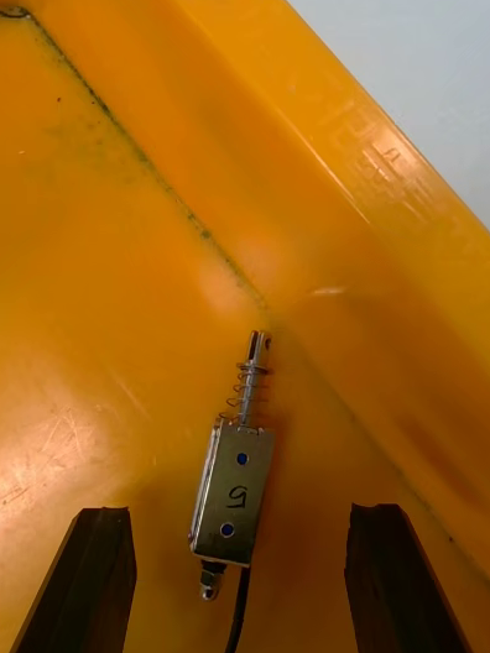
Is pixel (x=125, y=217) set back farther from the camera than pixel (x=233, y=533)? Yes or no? yes
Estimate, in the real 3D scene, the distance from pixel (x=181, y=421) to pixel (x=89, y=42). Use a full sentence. The Euclidean distance from pixel (x=181, y=421) to pixel (x=89, y=42) measures 9.9 cm.
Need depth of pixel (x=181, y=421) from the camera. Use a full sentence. The estimated depth of pixel (x=181, y=421) from the camera is 13.0 cm.
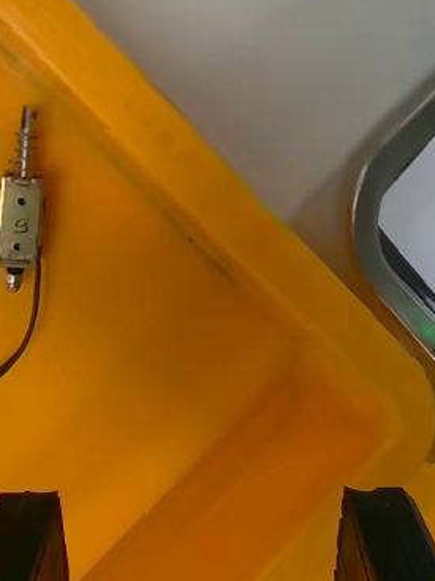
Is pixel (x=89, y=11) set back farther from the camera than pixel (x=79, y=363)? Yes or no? no
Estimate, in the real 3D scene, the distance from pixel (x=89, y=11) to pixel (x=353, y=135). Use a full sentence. The Euclidean distance from pixel (x=89, y=11) to pixel (x=353, y=135) measures 11.0 cm.
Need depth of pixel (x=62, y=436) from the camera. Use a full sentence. The estimated depth of pixel (x=62, y=436) from the camera is 24.2 cm.
